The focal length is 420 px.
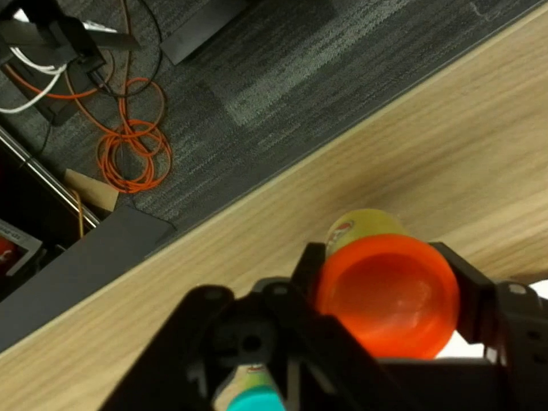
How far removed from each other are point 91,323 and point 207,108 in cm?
110.2

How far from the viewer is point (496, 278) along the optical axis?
0.226 m

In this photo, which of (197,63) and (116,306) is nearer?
(116,306)

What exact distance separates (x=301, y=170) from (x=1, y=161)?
4.478ft

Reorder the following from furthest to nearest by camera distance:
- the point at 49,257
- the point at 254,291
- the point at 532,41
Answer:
1. the point at 49,257
2. the point at 532,41
3. the point at 254,291

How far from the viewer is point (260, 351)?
0.385ft

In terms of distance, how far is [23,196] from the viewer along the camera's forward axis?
4.353ft

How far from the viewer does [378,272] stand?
13.7 centimetres

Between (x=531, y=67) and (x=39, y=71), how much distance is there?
4.715ft

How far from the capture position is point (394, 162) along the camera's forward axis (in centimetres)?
21.0

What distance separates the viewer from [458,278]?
0.147 m

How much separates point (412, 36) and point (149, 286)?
1.153 metres

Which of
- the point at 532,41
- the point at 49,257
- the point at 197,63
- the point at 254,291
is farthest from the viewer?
the point at 49,257

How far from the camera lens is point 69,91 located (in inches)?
52.17

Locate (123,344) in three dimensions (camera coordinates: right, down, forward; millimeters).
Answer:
(-94, 87, 268)

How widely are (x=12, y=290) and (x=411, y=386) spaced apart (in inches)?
43.82

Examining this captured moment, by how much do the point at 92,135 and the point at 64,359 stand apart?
1215 mm

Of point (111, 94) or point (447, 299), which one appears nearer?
point (447, 299)

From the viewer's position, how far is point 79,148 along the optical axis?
1.384m

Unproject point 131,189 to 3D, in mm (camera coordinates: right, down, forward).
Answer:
(-468, -52, 1414)

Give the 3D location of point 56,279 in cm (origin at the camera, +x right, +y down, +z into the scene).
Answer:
(-49.7, 17.1, 99.1)

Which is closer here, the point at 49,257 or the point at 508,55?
the point at 508,55

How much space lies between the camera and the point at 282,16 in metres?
1.187
